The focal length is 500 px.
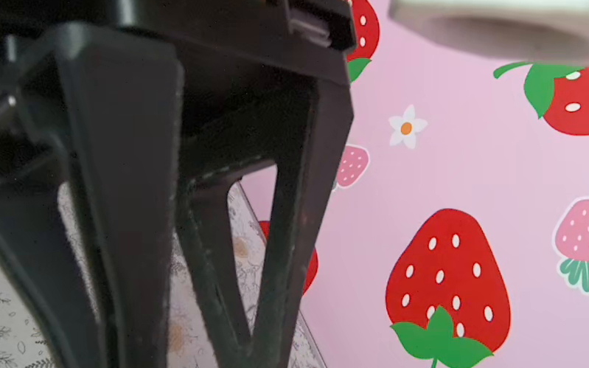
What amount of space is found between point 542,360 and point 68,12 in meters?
0.596

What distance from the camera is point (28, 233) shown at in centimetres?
11.2

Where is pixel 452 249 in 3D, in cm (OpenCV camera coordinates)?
(20.9, 8.0, 64.0)

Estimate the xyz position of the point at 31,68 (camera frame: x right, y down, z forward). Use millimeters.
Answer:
(-44, -18, 85)

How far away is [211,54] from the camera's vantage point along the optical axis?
0.100 meters

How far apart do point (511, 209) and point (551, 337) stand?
0.476 ft

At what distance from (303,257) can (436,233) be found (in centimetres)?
56.7

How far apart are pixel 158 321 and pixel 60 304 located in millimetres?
27

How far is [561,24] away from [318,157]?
0.076 meters

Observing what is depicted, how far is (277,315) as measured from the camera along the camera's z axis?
0.414 feet

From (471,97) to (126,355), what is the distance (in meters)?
0.653

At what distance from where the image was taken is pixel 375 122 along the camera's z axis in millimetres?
762

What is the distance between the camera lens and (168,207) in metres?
0.093

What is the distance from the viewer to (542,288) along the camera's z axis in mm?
562

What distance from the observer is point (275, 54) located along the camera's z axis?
4.39 inches

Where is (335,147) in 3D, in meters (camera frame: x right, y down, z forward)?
(0.011, -0.009, 0.132)

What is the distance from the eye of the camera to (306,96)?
12.5 centimetres

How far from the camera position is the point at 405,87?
2.430 feet
